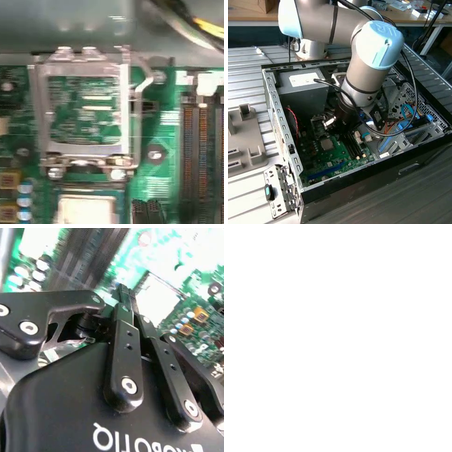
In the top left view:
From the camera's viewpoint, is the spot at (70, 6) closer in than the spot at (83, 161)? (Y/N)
Y.
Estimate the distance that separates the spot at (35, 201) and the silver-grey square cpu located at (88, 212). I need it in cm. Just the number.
3.2
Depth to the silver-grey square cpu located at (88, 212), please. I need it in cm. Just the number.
17.2
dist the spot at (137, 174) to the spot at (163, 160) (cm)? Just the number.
1.7
